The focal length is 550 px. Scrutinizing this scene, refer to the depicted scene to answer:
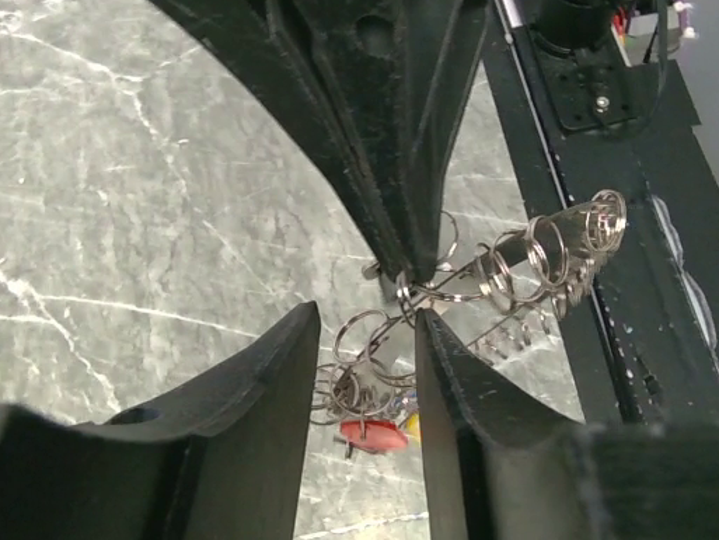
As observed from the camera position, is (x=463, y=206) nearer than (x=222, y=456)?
No

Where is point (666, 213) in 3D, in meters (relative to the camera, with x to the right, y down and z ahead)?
(0.239, -0.044, 0.413)

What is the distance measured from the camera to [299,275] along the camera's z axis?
0.45 meters

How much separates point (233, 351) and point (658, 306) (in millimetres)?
325

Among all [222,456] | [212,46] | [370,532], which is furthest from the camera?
[370,532]

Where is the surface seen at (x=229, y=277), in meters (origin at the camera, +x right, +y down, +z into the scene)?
(-0.106, 0.005, 0.454)

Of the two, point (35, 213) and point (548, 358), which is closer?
point (548, 358)

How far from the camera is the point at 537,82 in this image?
46.3cm

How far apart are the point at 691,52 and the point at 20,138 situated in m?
0.61

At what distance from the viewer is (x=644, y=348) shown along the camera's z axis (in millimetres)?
391

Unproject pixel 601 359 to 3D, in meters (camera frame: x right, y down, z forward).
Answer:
(0.179, 0.066, 0.397)

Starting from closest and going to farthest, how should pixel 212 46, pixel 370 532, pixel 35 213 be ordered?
1. pixel 212 46
2. pixel 370 532
3. pixel 35 213

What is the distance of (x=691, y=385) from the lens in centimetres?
37.8

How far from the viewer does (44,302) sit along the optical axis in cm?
47.1

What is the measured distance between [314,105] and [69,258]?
43.9 centimetres

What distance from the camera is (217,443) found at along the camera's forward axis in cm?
6.8

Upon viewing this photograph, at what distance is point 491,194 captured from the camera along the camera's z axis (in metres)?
0.44

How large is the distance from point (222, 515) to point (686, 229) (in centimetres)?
43.6

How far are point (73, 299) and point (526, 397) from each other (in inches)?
18.26

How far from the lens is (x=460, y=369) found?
99 mm

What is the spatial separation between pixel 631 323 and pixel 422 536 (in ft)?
0.70

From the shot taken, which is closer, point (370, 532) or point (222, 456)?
point (222, 456)

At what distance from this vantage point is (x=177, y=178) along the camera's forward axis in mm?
488
